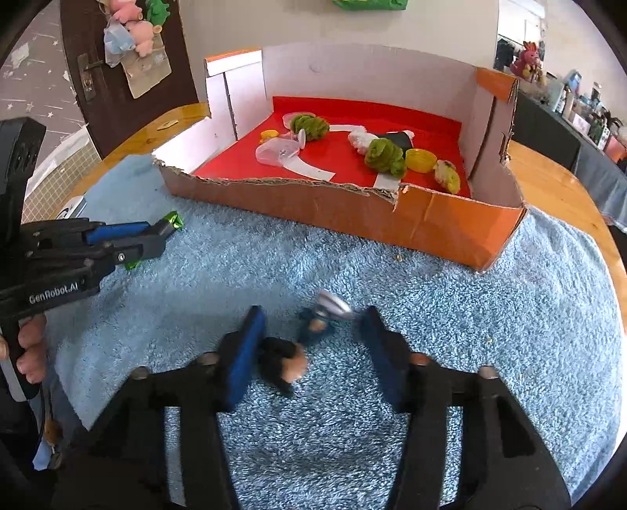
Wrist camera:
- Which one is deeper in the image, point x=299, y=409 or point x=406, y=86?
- Point x=406, y=86
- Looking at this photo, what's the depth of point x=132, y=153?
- 32.8 centimetres
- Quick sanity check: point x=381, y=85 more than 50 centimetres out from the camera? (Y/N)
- N
